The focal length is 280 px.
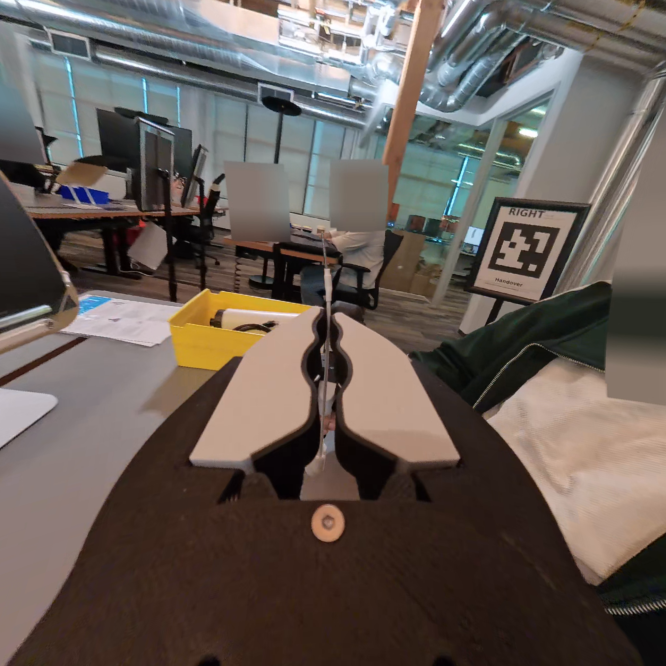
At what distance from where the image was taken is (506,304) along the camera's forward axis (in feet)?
9.479

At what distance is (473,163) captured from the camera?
4779 mm

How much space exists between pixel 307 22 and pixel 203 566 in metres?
5.109

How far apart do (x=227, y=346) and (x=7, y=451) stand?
0.298m

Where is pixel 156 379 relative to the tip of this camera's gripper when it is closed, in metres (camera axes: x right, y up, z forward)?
(-0.320, -0.094, 0.363)

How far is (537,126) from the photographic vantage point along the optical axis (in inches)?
119.30

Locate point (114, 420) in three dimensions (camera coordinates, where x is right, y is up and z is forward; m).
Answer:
(-0.321, -0.129, 0.410)

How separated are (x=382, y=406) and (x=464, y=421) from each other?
2.1cm

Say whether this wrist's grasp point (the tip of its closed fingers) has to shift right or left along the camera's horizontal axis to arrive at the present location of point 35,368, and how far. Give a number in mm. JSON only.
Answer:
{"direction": "left", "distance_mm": 505}

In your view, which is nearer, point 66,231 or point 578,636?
point 578,636

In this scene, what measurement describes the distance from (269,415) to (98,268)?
3.912 metres

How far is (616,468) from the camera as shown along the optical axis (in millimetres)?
271

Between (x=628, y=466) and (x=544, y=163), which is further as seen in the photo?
(x=544, y=163)

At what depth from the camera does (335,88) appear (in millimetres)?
4376

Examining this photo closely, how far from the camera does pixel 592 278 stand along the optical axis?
2434mm

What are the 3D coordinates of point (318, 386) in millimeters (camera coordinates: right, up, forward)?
(-16, -62, 323)

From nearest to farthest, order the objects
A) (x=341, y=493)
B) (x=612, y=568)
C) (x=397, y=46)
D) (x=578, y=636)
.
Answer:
(x=578, y=636)
(x=612, y=568)
(x=341, y=493)
(x=397, y=46)

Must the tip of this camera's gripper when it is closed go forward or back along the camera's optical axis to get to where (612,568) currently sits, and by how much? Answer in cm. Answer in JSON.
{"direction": "forward", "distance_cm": 10.2}

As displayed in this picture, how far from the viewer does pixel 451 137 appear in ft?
15.756

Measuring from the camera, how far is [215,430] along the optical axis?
7.1cm

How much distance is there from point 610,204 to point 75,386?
11.579 feet

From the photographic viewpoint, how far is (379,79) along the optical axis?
3616 millimetres

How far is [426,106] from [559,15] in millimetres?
1932

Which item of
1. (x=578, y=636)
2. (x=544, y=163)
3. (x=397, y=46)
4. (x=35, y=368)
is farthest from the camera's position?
(x=397, y=46)

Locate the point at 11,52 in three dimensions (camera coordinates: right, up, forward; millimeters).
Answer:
(-5665, 4955, 4931)

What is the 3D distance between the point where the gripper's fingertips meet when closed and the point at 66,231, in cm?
269.2

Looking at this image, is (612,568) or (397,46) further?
(397,46)
